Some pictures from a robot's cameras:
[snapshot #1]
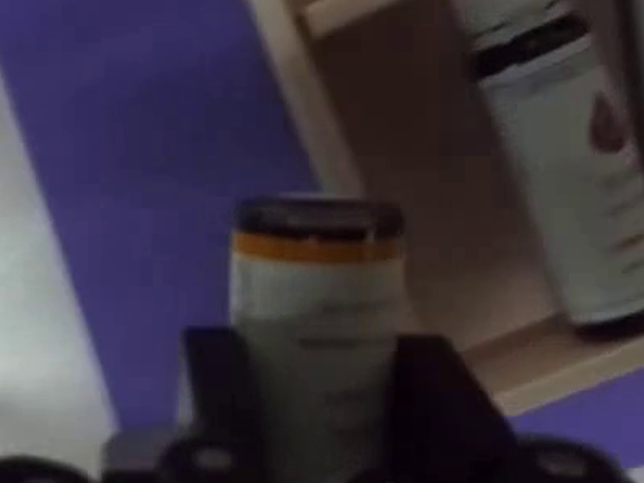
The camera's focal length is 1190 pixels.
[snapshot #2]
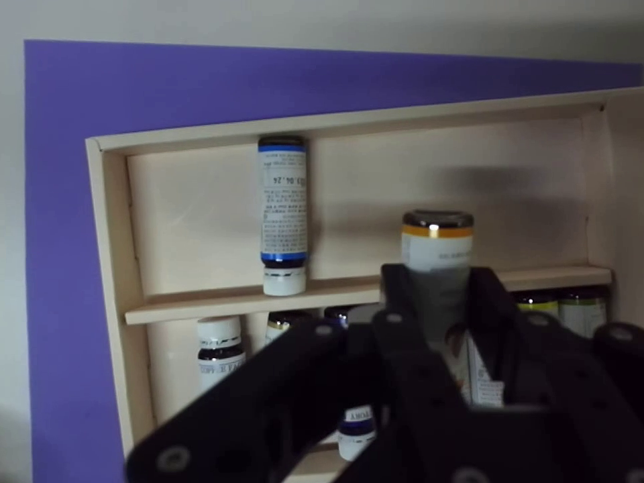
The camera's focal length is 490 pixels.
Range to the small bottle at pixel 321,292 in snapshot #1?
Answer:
16.3 centimeters
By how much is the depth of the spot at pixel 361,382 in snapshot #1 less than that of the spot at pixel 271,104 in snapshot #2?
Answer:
9.9 centimeters
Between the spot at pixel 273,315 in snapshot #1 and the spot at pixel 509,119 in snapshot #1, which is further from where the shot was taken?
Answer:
the spot at pixel 509,119 in snapshot #1
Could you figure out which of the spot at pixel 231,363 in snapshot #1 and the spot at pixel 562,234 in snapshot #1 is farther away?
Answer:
the spot at pixel 562,234 in snapshot #1
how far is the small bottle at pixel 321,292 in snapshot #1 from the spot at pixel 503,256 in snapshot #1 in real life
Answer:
11.7 centimeters
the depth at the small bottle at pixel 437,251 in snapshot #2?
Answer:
15.9 centimeters
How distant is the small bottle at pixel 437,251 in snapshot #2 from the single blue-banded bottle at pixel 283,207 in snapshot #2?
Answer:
10.1 centimeters
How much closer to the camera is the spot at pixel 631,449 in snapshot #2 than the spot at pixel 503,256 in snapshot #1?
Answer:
20.1 centimeters
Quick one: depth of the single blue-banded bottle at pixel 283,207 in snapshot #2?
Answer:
24.1 centimeters
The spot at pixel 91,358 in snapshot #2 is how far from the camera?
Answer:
27.7 centimeters
